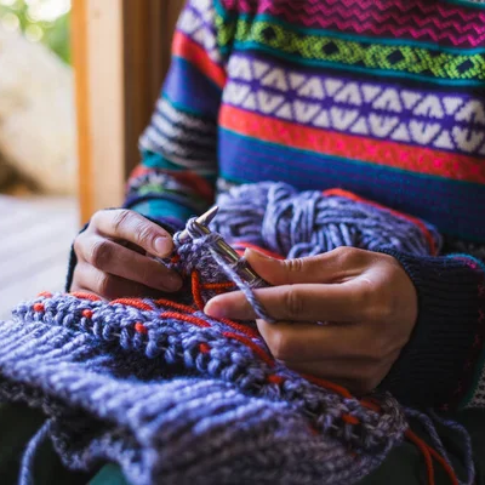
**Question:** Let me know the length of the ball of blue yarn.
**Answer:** 15.0 cm.

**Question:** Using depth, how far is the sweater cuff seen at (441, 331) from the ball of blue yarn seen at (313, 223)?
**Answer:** 12.0 cm.

